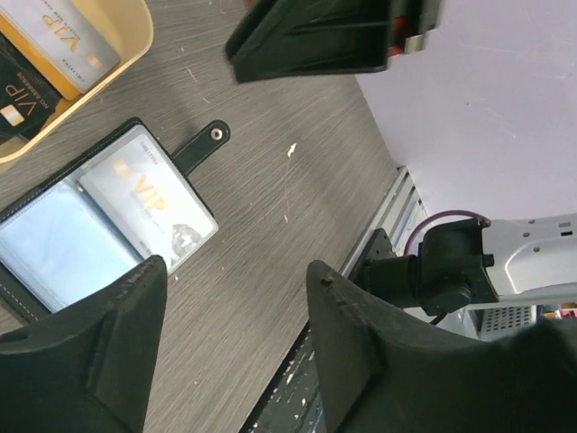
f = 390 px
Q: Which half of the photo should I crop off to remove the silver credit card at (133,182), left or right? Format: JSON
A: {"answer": "left"}
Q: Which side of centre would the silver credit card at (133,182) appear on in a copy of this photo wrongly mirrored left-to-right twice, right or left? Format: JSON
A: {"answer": "left"}
